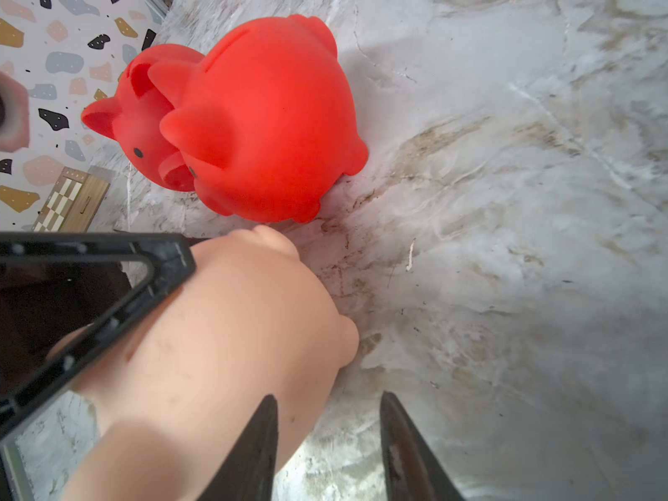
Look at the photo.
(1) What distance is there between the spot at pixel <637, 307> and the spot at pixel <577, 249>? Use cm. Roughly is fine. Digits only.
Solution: 3
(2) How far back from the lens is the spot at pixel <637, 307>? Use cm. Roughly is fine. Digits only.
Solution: 12
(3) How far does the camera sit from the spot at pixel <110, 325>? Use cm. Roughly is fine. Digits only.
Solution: 10
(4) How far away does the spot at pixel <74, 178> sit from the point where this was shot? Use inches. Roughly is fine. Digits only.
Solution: 17
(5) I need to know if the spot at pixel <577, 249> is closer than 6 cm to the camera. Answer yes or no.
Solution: No
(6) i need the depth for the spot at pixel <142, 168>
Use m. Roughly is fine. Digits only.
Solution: 0.22
